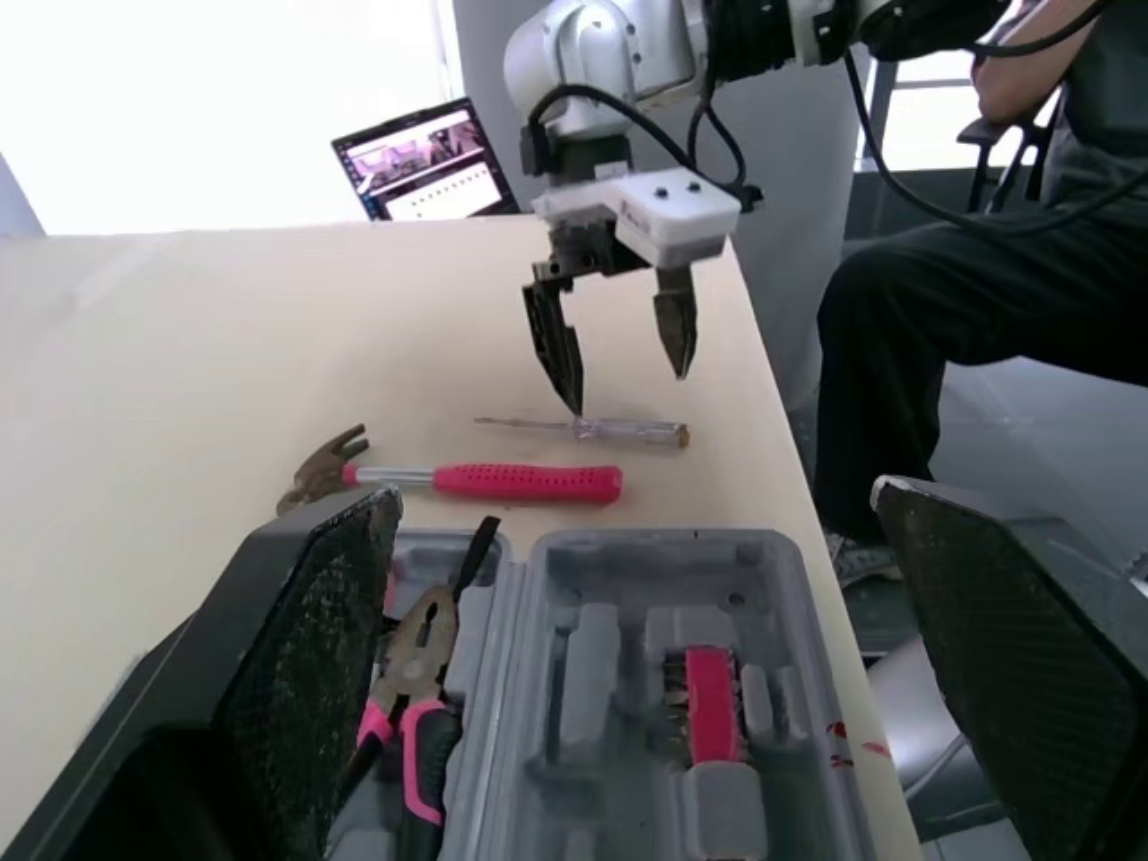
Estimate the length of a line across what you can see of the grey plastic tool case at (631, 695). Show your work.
True span: about 13.9 cm
Endpoints: (449, 695), (834, 695)
Span in the image = 834 - 449 = 385 px
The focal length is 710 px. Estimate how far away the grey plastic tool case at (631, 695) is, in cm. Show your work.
Depth = focal length * true span / span in the image = 710 * 13.9 / 385 = 25.6 cm
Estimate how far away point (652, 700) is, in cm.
25.9
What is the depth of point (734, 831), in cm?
21.3
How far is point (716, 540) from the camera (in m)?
0.308
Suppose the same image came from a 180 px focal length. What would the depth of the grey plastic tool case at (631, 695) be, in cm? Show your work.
Depth = focal length * true span / span in the image = 180 * 13.9 / 385 = 6.5 cm
